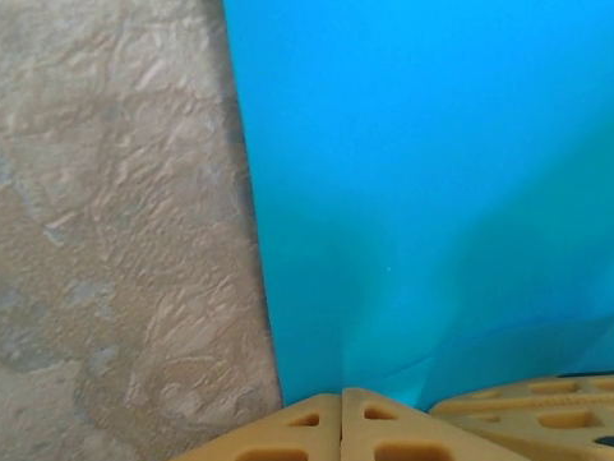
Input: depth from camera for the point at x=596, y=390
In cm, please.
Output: Estimated at 10 cm.
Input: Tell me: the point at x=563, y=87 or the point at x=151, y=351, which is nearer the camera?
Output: The point at x=151, y=351, by the look of it.
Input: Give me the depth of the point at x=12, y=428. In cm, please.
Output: The point at x=12, y=428 sits about 7 cm away.
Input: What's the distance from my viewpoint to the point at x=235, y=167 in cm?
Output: It's about 7 cm away.
